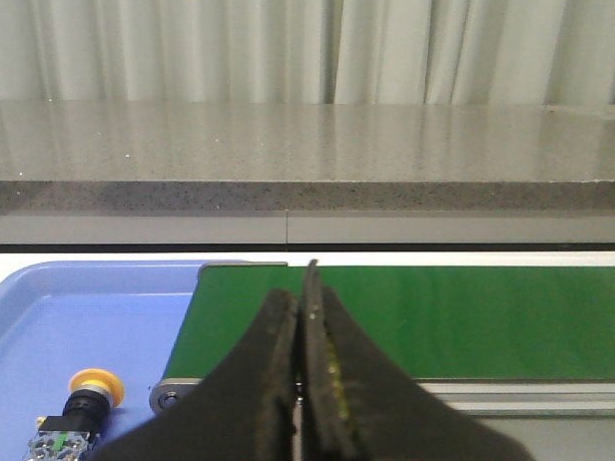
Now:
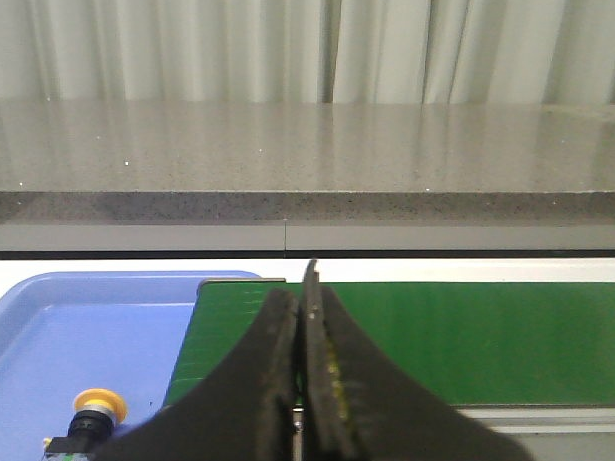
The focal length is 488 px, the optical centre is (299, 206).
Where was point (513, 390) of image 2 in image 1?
[524, 366]
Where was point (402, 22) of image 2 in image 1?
[403, 23]
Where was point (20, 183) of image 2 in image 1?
[19, 173]
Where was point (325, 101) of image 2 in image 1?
[326, 102]
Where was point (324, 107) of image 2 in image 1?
[326, 107]
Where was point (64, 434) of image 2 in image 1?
[59, 413]
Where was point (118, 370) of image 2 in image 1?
[116, 356]
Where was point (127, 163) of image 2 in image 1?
[128, 156]
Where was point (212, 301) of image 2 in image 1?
[212, 286]
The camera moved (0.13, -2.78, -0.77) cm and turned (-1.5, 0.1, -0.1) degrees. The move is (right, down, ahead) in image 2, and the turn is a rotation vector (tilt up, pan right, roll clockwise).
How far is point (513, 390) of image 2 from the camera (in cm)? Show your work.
Same point in image 1: (524, 366)
Lens distortion: small
With the camera's turn undone = (524, 366) rotated by (1.5, -0.1, 0.1) degrees = (521, 352)
Disparity in y = 352 - 390 = -38 px
Pixels from centre = 352 - 206 = 146 px
Depth = (focal length * move down - pixels from centre * move ahead) / disparity = (488 * (-2.78) - 146 * (-0.77)) / (-38) = (-1356.64 - (-112.42)) / (-38) = -1244.22 / (-38) = 32.7 cm
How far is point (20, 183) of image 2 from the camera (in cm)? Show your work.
Same point in image 1: (19, 173)
Lens distortion: small
With the camera's turn undone = (19, 173) rotated by (1.5, -0.1, 0.1) degrees = (17, 160)
Disparity in y = 160 - 183 = -23 px
Pixels from centre = 160 - 206 = -46 px
Depth = (focal length * move down - pixels from centre * move ahead) / disparity = (488 * (-2.78) - (-46) * (-0.77)) / (-23) = (-1356.64 - 35.42) / (-23) = -1392.06 / (-23) = 60.5 cm
